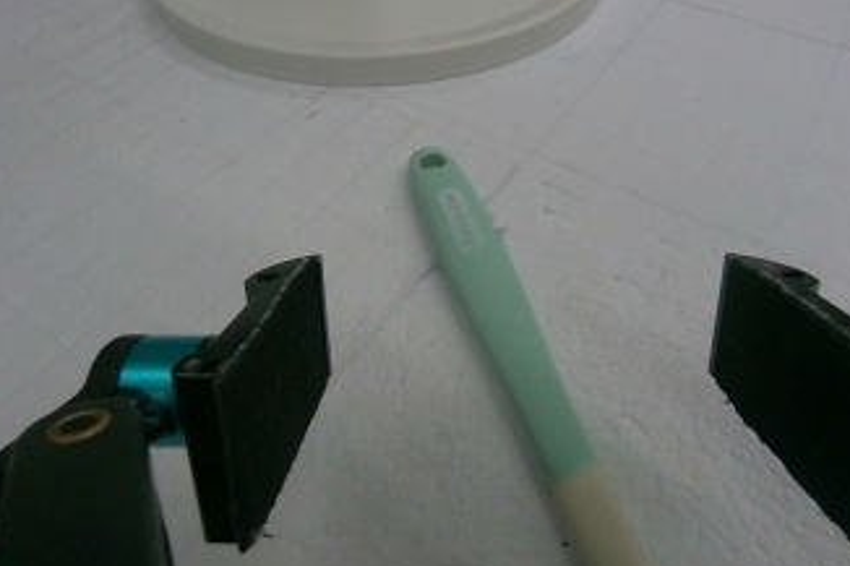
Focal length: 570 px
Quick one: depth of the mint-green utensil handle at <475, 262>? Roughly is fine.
15 cm
